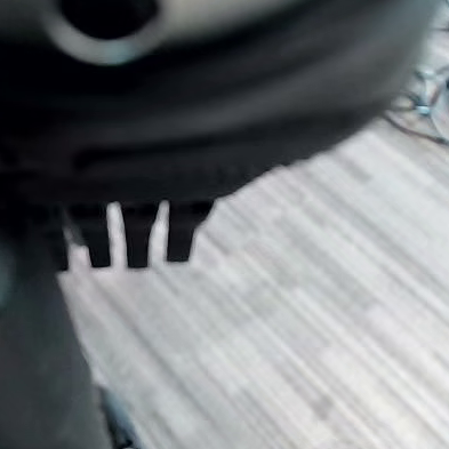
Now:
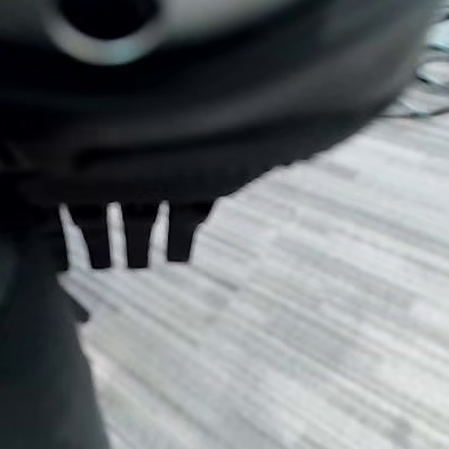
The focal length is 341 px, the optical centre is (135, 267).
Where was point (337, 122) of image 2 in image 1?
on the gripper
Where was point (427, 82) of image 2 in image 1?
out of view
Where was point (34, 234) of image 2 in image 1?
on the gripper
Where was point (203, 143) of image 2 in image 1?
on the gripper
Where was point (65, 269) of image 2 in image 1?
on the gripper
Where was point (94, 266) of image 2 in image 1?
on the gripper
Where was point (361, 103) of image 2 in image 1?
on the gripper
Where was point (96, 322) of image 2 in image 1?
hidden
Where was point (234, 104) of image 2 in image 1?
on the gripper
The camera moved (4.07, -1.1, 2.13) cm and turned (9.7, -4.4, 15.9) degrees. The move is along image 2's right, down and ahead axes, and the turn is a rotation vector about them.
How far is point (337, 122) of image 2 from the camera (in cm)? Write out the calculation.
Same point in image 1: it moves with the camera, so can't triangulate
Depth by eye: about 6.0 cm
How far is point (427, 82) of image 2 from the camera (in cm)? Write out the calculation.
Same point in image 1: out of view, so can't triangulate
Depth by eye: about 62.4 cm
